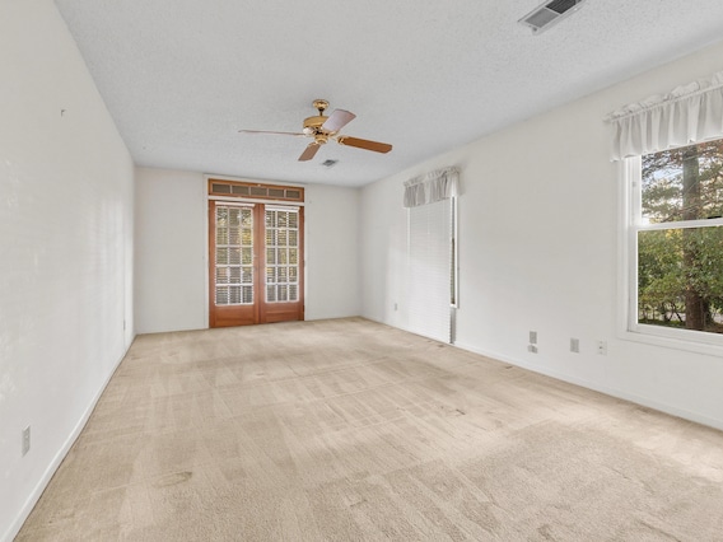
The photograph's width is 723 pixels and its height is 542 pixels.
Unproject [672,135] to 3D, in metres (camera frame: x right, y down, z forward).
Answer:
(2.28, -0.99, 2.61)

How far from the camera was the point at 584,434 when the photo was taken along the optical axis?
238 cm

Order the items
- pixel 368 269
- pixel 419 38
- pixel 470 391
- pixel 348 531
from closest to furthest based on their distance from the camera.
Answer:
pixel 348 531 → pixel 419 38 → pixel 470 391 → pixel 368 269

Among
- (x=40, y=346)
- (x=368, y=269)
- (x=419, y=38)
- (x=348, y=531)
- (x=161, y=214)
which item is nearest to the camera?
(x=348, y=531)

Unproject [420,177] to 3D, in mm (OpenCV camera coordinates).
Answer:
(881, -1387, 5342)

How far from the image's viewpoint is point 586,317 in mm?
3247

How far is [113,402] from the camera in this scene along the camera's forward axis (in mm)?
2954

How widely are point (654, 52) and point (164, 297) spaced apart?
257 inches

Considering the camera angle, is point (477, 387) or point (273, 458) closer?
point (273, 458)

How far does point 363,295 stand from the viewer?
286 inches

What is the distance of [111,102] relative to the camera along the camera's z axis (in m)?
3.32

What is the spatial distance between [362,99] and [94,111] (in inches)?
86.8

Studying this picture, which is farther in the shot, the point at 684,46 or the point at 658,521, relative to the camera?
the point at 684,46

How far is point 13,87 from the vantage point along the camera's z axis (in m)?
1.58

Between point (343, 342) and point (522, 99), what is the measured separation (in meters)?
3.59

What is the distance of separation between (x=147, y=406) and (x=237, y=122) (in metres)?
2.81

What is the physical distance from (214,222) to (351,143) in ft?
12.4

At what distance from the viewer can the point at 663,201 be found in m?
2.84

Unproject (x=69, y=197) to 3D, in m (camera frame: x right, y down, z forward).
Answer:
(-1.85, -0.46, 2.30)

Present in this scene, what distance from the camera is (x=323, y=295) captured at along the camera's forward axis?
279 inches

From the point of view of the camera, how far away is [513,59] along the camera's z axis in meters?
2.62

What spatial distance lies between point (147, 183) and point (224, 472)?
17.1ft

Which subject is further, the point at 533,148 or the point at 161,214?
the point at 161,214
